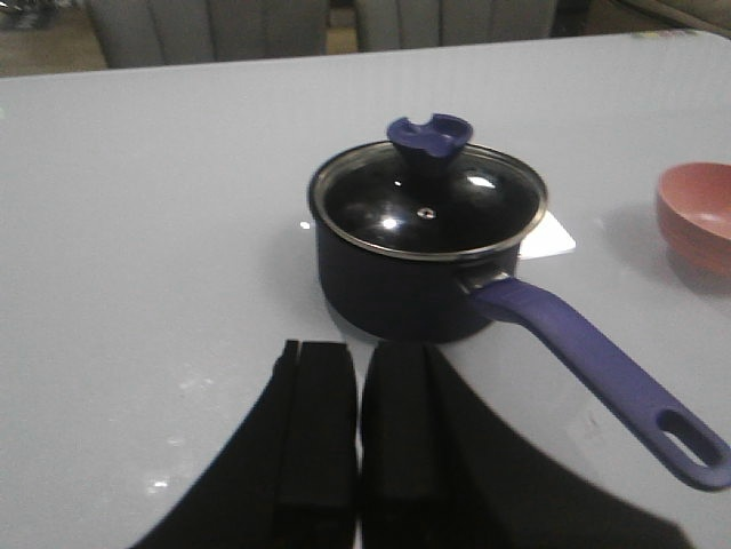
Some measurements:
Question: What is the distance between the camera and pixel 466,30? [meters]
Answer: About 1.35 m.

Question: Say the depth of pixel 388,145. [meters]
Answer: About 0.48 m.

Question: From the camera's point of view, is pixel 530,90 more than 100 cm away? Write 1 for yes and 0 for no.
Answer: 0

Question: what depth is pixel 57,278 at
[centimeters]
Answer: About 47 cm.

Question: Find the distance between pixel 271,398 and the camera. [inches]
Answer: About 4 in.

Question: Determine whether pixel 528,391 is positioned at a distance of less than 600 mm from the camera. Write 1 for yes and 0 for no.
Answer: 1

